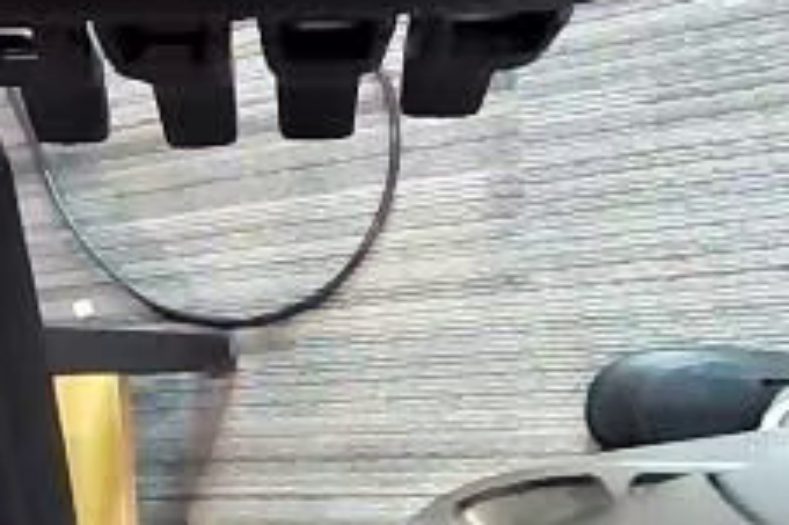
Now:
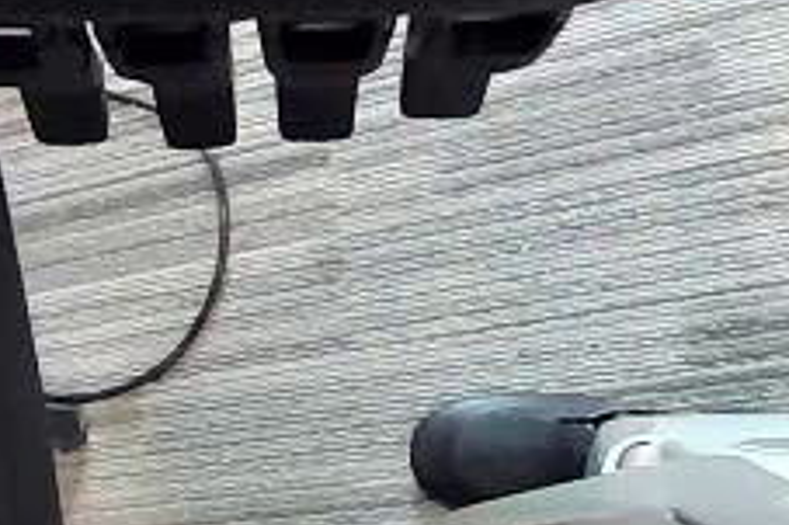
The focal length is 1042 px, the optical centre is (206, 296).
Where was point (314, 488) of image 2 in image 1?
[475, 432]
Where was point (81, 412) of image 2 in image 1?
[231, 336]
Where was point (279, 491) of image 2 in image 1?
[440, 430]
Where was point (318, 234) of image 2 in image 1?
[497, 164]
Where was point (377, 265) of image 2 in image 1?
[561, 201]
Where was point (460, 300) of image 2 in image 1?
[654, 244]
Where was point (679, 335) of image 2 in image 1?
out of view
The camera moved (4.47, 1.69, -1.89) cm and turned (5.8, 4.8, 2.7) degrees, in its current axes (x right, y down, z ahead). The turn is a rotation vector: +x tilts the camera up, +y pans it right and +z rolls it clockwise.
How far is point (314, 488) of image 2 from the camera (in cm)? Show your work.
In image 1: (475, 432)
Lens distortion: small
Corrected for the turn = (475, 432) rotated by (-5.8, -4.8, -2.7) degrees = (396, 527)
Parallax in x = 396 − 314 = 82 px
Pixels from centre = 396 − 206 = 190 px
Depth = (focal length × move right − pixels from centre × move ahead) ÷ parallax = (1042 × 4.47 − 190 × (-1.89)) ÷ 82 = (4657.74 − (-359.1)) ÷ 82 = 5016.84 ÷ 82 = 61.2 cm
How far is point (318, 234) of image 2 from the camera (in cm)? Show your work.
In image 1: (497, 164)
Lens distortion: small
Corrected for the turn = (497, 164) rotated by (-5.8, -4.8, -2.7) degrees = (399, 261)
Parallax in x = 399 − 318 = 81 px
Pixels from centre = 399 − 206 = 193 px
Depth = (focal length × move right − pixels from centre × move ahead) ÷ parallax = (1042 × 4.47 − 193 × (-1.89)) ÷ 81 = (4657.74 − (-364.77)) ÷ 81 = 5022.51 ÷ 81 = 62.0 cm
